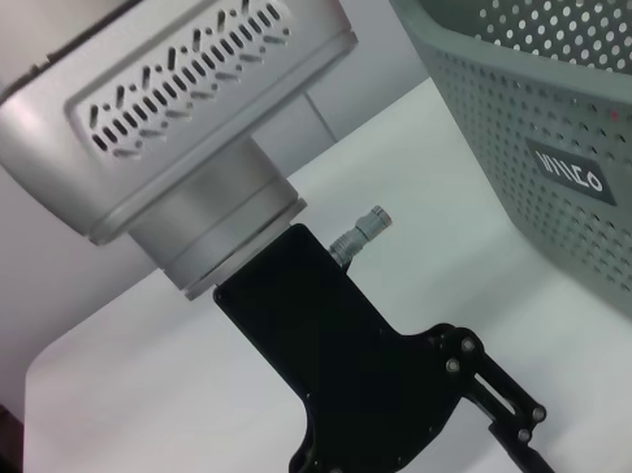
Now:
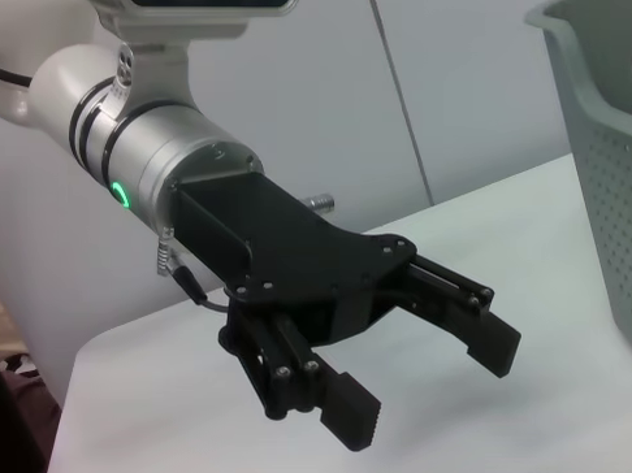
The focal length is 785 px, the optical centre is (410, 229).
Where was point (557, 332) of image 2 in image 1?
[464, 242]
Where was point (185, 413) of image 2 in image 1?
[138, 406]
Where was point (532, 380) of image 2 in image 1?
[448, 293]
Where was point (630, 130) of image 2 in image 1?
[461, 50]
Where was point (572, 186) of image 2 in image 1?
hidden
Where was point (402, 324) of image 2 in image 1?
hidden
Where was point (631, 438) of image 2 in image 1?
[539, 326]
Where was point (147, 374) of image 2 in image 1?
[95, 378]
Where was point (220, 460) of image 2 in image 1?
[178, 442]
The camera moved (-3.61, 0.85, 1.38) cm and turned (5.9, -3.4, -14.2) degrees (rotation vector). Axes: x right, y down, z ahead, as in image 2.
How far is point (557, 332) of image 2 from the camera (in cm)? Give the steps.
Match in image 1: (464, 242)
Lens distortion: small
Without the rotation = (464, 242) rotated by (-5.9, 3.4, 14.2) degrees = (496, 342)
Parallax in x = 496 - 557 = -61 px
Pixels from centre = 496 - 410 = 86 px
Depth = (focal length * move right - pixels from centre * move ahead) / parallax = (785 * (-3.61) - 86 * 1.38) / (-61) = (-2833.85 - 118.68) / (-61) = -2952.53 / (-61) = 48.4 cm
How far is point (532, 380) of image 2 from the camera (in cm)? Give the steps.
Match in image 1: (448, 293)
Lens distortion: small
Without the rotation = (448, 293) rotated by (-5.9, 3.4, 14.2) degrees = (468, 388)
Parallax in x = 468 - 532 = -64 px
Pixels from centre = 468 - 410 = 58 px
Depth = (focal length * move right - pixels from centre * move ahead) / parallax = (785 * (-3.61) - 58 * 1.38) / (-64) = (-2833.85 - 80.04) / (-64) = -2913.89 / (-64) = 45.5 cm
